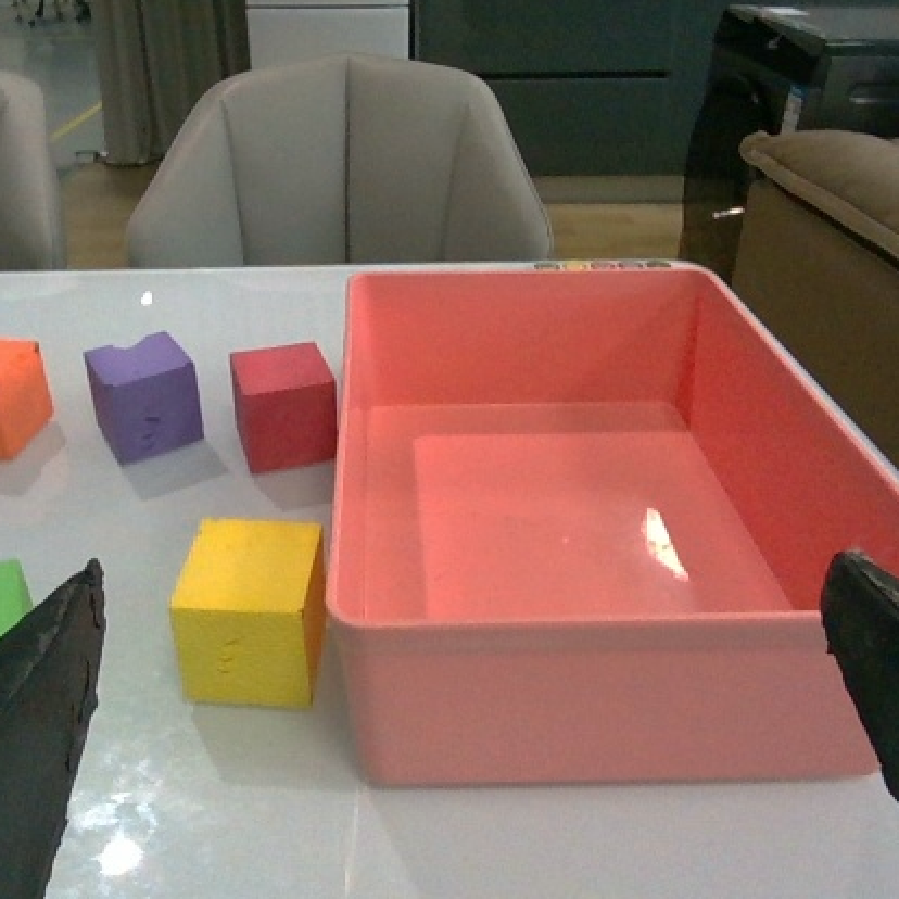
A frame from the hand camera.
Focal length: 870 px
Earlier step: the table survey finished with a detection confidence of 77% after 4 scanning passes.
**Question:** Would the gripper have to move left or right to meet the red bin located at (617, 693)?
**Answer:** Right, I think.

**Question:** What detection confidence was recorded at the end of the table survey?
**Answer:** 77%

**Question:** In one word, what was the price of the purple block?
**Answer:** Unknown

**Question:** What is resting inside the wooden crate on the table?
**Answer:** The container is not a wooden crate; it is a smooth pink bin, and it is empty.

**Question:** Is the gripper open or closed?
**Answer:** It is open.

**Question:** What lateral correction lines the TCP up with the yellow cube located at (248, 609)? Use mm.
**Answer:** From here, 57 mm left.

